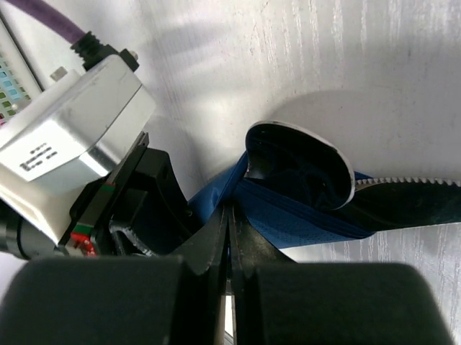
If the right half of the photo were blacked out, could you still see the part of the napkin at pixel (310, 218)? -> no
For a person standing where the camera is and facing the same way, which hand, right or left, is nearer to the shiny spoon bowl at pixel (302, 169)? -> right
